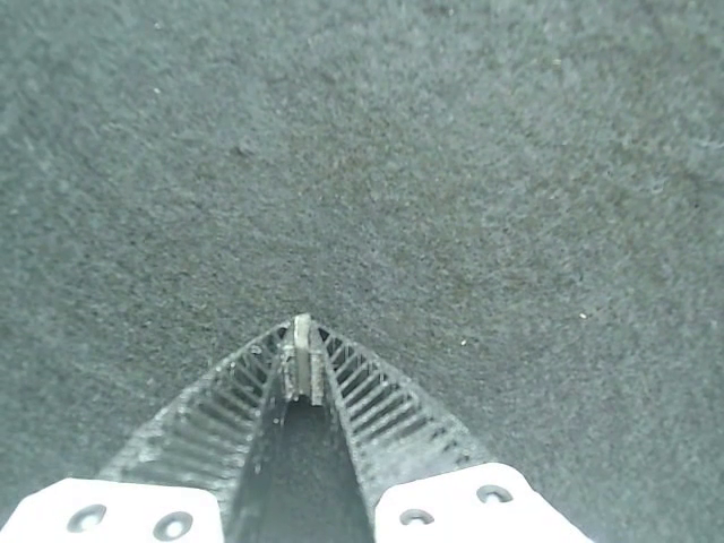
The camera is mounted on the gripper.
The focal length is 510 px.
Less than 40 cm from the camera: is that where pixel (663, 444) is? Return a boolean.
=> true
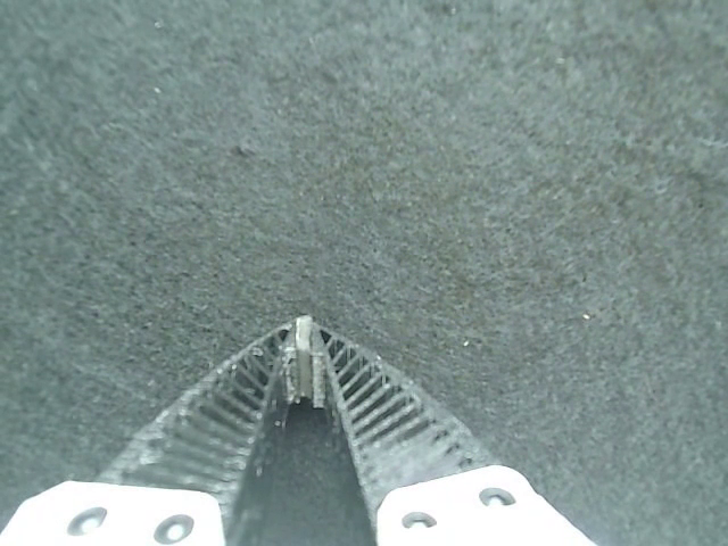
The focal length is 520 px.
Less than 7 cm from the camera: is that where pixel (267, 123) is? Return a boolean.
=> false
